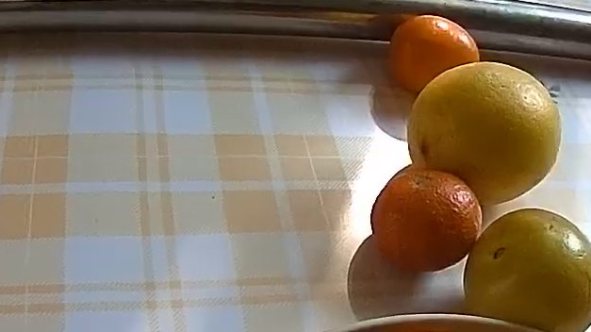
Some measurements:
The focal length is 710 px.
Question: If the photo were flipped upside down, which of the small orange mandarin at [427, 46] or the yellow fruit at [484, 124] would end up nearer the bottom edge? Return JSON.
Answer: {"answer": "the small orange mandarin"}

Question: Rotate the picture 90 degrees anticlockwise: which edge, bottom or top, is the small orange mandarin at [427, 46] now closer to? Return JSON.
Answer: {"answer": "top"}

